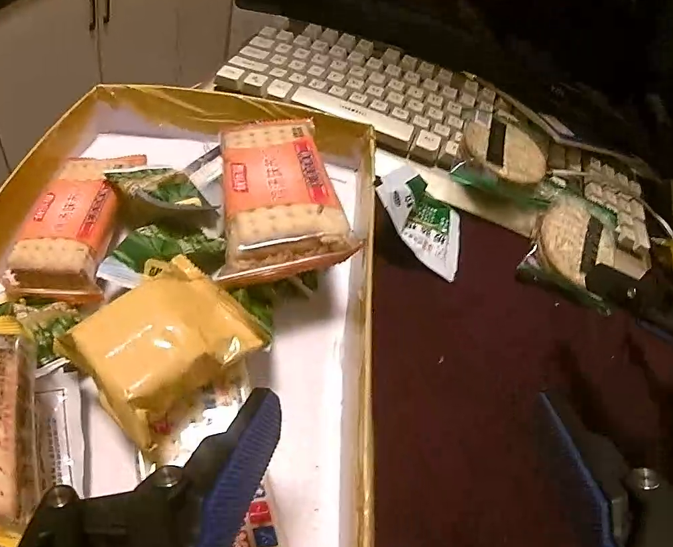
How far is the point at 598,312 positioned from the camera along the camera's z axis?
0.860ft

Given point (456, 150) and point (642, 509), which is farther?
point (456, 150)

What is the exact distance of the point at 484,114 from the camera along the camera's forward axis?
307 mm

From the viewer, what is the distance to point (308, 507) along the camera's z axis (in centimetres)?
15.7

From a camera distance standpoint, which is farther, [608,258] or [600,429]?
[608,258]

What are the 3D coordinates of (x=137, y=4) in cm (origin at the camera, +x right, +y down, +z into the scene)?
(-60.4, -75.6, 89.1)

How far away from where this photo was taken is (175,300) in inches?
6.23

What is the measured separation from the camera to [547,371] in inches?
8.76

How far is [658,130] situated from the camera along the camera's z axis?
322 mm

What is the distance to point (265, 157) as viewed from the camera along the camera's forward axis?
0.729ft

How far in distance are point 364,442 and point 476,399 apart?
89mm

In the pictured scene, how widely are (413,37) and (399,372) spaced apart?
31.8 centimetres

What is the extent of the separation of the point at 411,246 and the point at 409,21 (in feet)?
0.800

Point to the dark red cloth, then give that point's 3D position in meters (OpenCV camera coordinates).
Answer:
(476, 382), at (0.076, 0.060, 0.212)

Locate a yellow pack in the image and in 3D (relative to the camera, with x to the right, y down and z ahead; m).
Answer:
(161, 349), at (-0.066, 0.027, 0.142)

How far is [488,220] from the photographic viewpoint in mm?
301

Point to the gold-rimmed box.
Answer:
[365,382]

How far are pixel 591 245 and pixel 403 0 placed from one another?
279 mm

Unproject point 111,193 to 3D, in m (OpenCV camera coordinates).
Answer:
(-0.133, -0.047, 0.212)

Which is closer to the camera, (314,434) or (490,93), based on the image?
(314,434)
